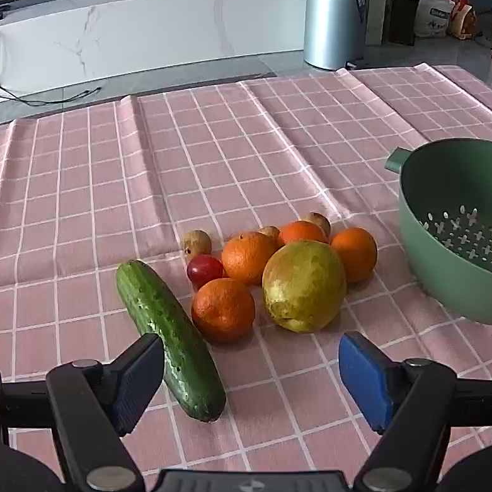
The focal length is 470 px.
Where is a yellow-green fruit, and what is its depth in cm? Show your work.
Location: (302, 277)
Opposite edges: (304, 240), (304, 332)
Size in pixels = 332 − 240 = 92 px
Real size ≈ 6.6 cm
Depth = focal length × real size ÷ size in pixels = 470 × 6.6 ÷ 92 = 33.7 cm
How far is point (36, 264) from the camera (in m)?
0.400
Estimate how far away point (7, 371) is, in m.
0.320
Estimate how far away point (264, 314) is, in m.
0.369
